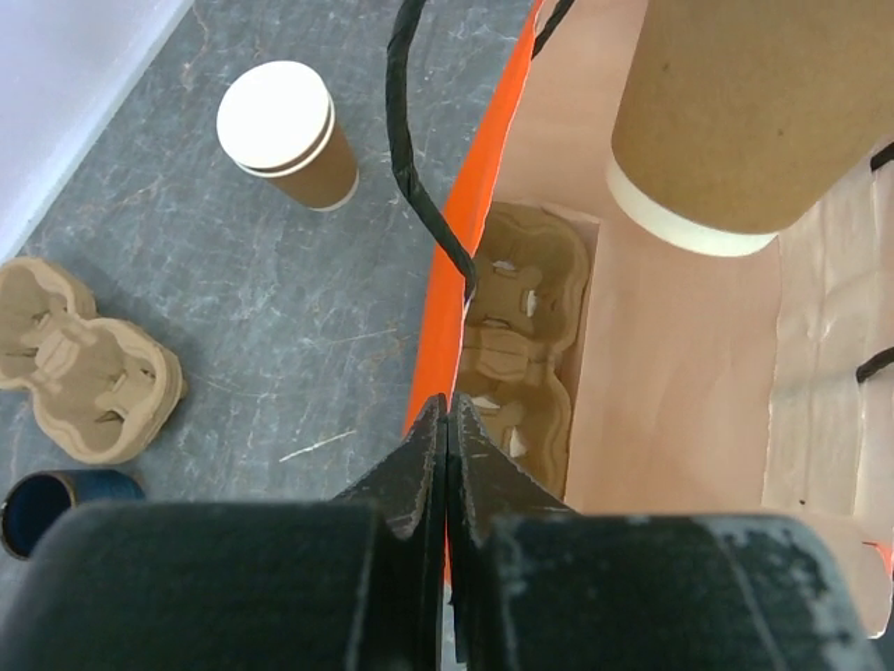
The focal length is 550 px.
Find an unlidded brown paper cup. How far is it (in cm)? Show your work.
Location: (281, 132)
Opposite edges: (235, 162), (335, 122)
Span in pixels = √((335 − 235)² + (162 − 122)²) = 108 px
Real span ≈ 7.8 cm
Distance from the camera = focal length × real span / span in pixels = 550 × 7.8 / 108 = 39.7 cm
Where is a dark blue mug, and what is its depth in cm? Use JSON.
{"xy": [45, 495], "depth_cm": 41.3}
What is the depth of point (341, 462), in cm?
44.1
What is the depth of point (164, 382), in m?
0.42
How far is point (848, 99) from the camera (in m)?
0.13
